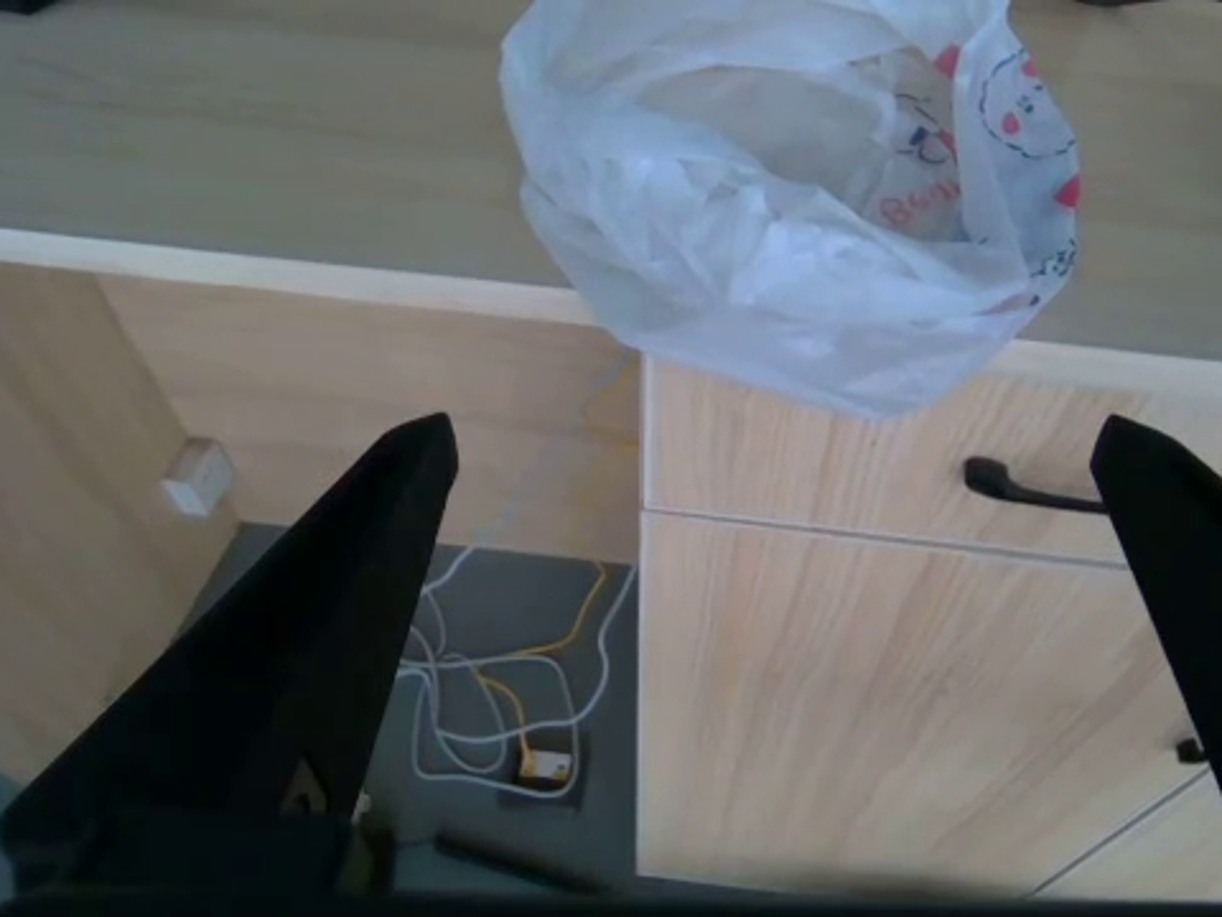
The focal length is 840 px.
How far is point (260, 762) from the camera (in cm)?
7.2
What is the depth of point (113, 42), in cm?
47.9
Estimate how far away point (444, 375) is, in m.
1.07
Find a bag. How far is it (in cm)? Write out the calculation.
Pixel: (803, 154)
Edges: (525, 207), (1073, 207)
Apparent size = 1073 - 525 = 548 px
Actual size ≈ 24.6 cm
Distance = focal length × actual size / apparent size = 840 × 24.6 / 548 = 37.7 cm
